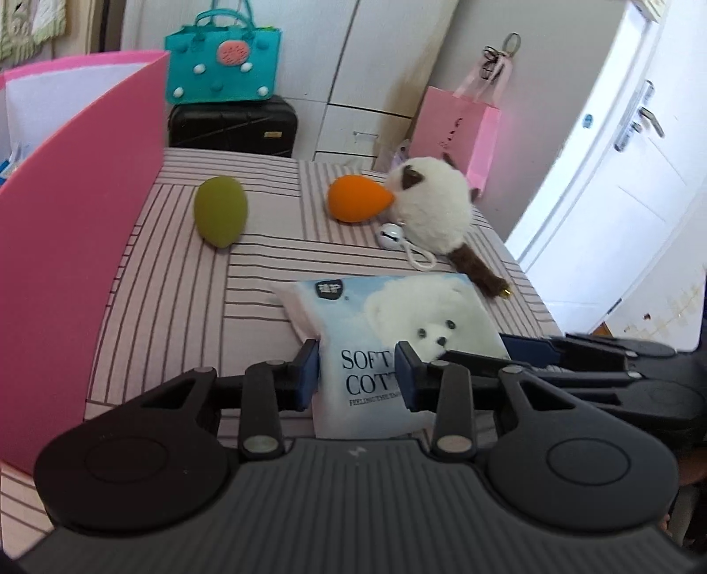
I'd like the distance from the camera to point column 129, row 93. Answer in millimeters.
135 mm, roughly.
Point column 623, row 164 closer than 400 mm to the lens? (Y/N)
N
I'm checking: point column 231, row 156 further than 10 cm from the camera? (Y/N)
Y
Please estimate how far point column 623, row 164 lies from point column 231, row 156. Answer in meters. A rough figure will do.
roughly 0.89 m
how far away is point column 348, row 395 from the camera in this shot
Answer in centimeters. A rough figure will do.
It's about 14 cm away.
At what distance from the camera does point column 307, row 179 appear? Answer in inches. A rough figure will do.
About 12 in.
